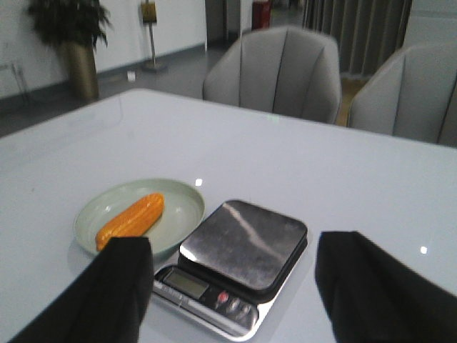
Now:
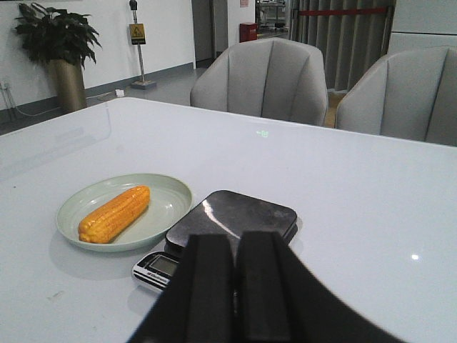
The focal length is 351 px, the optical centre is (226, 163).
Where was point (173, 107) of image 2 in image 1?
[185, 102]
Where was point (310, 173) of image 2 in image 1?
[321, 178]
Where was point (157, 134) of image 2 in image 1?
[169, 132]
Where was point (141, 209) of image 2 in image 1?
[154, 218]
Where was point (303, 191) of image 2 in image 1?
[313, 199]
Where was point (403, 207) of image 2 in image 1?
[413, 219]
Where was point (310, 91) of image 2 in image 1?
[323, 86]
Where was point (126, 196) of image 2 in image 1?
[141, 204]
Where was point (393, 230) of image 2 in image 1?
[401, 244]
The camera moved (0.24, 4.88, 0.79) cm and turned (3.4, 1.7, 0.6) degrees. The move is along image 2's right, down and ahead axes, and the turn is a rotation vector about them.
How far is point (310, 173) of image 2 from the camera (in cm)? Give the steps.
Match in image 1: (321, 178)
Lens distortion: small
Corrected for the turn = (321, 178) rotated by (-3.4, -1.7, -0.6) degrees = (311, 198)
Disparity in y = 198 - 173 = 25 px
Pixels from centre = 198 - 163 = 35 px
Depth = (focal length × move down - pixels from centre × move ahead) / disparity = (351 × 4.88 - 35 × 0.79) / 25 = (1712.88 - 27.65) / 25 = 1685.23 / 25 = 67.4 cm
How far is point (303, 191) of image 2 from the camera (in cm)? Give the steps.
Match in image 1: (313, 199)
Lens distortion: small
Corrected for the turn = (313, 199) rotated by (-3.4, -1.7, -0.6) degrees = (303, 219)
Disparity in y = 219 - 191 = 28 px
Pixels from centre = 219 - 163 = 56 px
Depth = (focal length × move down - pixels from centre × move ahead) / disparity = (351 × 4.88 - 56 × 0.79) / 28 = (1712.88 - 44.24) / 28 = 1668.64 / 28 = 59.6 cm
